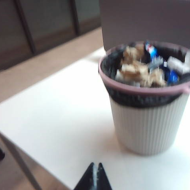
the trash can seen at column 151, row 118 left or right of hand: Right
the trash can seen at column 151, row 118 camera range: 412 mm
